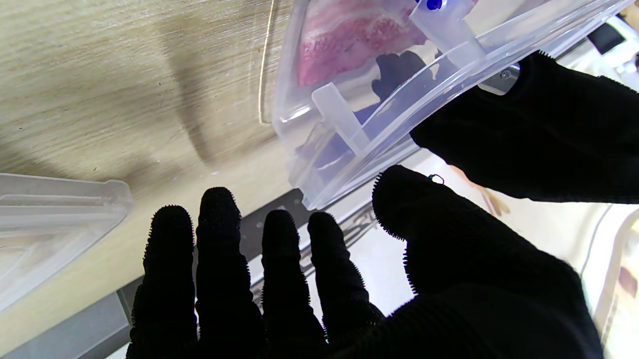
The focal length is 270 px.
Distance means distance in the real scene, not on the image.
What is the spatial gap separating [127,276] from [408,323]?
1.349 ft

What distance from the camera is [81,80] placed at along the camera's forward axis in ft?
0.28

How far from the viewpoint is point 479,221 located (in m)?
0.07

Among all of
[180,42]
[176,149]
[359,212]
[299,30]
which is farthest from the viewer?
[359,212]

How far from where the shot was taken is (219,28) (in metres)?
0.10

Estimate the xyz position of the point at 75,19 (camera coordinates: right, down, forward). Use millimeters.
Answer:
(-62, -43, 71)

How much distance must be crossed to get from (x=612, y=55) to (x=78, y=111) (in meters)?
1.26

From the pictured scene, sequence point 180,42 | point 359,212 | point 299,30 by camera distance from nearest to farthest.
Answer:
point 180,42 < point 299,30 < point 359,212

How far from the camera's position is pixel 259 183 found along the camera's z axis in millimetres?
321

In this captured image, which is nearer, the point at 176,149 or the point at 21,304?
the point at 176,149

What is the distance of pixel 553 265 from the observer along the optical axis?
5.9cm

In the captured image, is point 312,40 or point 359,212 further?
point 359,212

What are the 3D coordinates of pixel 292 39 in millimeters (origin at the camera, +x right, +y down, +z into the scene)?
(-8, -66, 126)

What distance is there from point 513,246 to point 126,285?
475 mm

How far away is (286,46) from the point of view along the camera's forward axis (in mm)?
129

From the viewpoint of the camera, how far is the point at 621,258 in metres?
0.58

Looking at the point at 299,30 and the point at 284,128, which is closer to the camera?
the point at 299,30

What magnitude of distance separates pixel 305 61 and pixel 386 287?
0.42 m

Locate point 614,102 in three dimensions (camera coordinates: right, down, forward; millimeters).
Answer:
(113, -29, 99)

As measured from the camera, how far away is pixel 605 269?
1.843 ft

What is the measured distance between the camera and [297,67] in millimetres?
145

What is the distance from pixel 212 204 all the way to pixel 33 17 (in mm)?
82

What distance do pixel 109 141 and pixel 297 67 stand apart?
9.5 cm
